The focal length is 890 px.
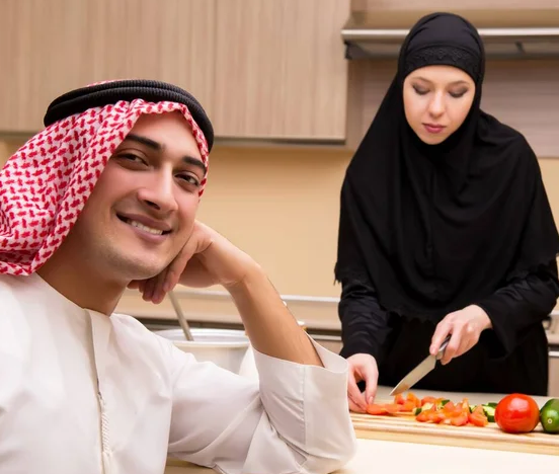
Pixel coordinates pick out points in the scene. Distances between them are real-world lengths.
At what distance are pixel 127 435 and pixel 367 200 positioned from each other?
3.52ft

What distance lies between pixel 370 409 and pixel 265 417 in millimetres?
318

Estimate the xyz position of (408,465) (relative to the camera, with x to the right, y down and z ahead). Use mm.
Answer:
(175, 309, 1203)

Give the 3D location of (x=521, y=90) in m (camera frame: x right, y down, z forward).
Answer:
(0.87, -0.53, 3.21)

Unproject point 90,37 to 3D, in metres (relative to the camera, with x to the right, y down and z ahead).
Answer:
(-0.70, -0.74, 3.28)

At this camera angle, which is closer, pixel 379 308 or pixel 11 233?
pixel 11 233

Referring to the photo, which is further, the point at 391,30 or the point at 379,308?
the point at 391,30

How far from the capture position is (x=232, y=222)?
354cm

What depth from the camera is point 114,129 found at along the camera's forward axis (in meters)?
1.01

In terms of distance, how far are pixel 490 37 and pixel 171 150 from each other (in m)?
2.00

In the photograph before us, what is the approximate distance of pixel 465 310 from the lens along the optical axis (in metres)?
1.74

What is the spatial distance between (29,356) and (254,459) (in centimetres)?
37

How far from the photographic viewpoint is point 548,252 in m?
1.90

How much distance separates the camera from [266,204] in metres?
3.50

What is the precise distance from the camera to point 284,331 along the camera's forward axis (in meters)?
1.24

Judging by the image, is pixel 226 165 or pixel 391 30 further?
pixel 226 165

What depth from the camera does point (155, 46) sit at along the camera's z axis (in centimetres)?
324

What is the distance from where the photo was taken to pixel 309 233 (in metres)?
3.45

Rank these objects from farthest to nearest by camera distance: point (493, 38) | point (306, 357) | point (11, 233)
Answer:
point (493, 38) > point (306, 357) > point (11, 233)

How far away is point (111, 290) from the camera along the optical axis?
1.10 metres

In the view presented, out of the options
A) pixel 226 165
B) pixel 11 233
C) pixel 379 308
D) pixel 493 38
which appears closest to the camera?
pixel 11 233

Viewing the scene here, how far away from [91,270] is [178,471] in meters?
0.34

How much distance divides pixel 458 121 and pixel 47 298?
3.96ft
